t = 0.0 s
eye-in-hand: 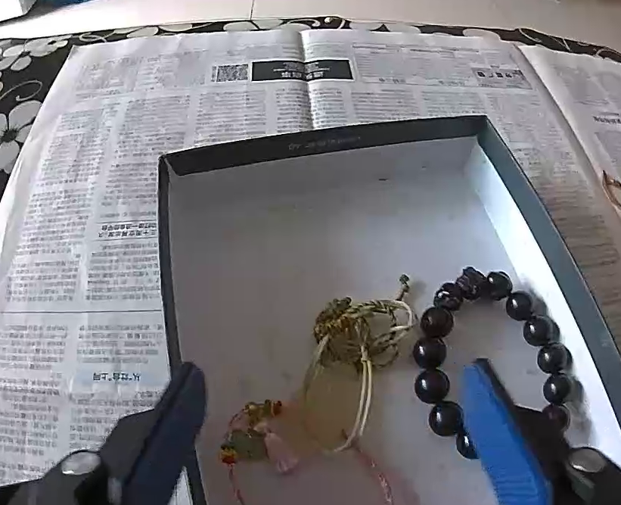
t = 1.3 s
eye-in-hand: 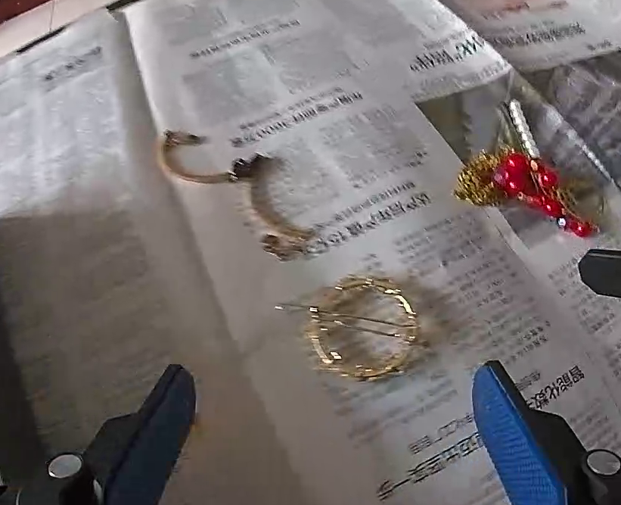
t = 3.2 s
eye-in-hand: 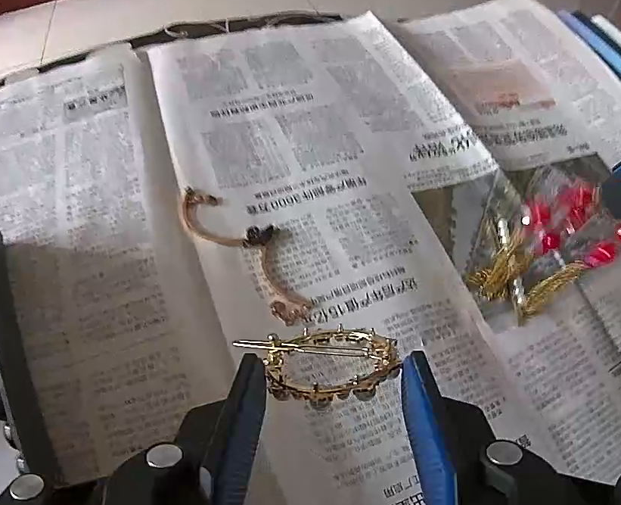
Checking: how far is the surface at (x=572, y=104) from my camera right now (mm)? Around 334 mm.
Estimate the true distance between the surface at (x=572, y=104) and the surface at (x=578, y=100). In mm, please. Around 8 mm.
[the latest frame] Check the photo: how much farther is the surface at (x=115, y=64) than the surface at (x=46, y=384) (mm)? Around 125 mm.
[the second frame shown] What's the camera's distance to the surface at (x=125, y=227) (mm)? Around 190 mm.
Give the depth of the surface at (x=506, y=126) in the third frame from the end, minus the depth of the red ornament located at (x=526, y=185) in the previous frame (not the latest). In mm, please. 100 mm.
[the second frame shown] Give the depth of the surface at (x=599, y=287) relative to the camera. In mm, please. Around 138 mm.
